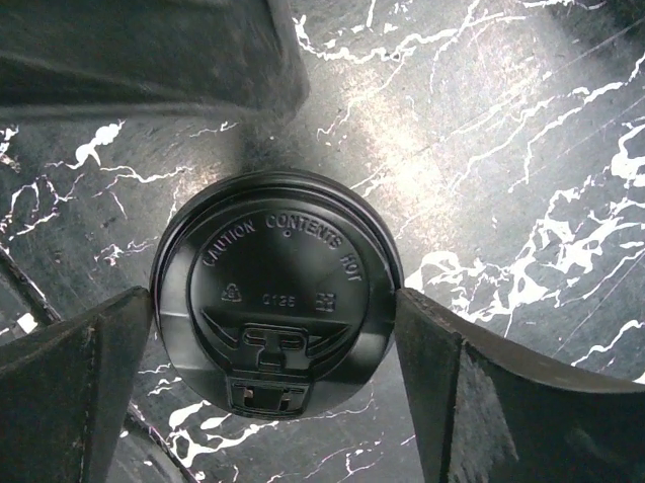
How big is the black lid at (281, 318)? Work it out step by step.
Actual span ~ 8.4 cm
Endpoints: (265, 172), (293, 417)
Span in pixels = sqrt((293 - 265)**2 + (417 - 172)**2) = 247 px
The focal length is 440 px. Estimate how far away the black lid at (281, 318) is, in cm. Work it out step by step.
Depth = focal length * actual span / span in pixels = 440 * 8.4 / 247 = 15.0 cm
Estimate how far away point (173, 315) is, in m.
0.147
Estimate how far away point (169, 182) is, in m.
0.238
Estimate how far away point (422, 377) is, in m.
0.117
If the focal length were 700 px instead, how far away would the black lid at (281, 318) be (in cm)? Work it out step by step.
Depth = focal length * actual span / span in pixels = 700 * 8.4 / 247 = 23.8 cm
